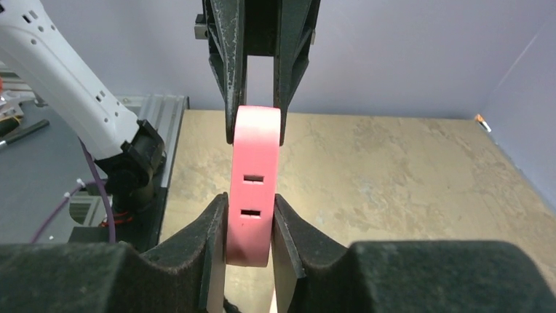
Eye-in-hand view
How long is a straight line from the fingertips to the pink socket block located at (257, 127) (metres)? 0.045
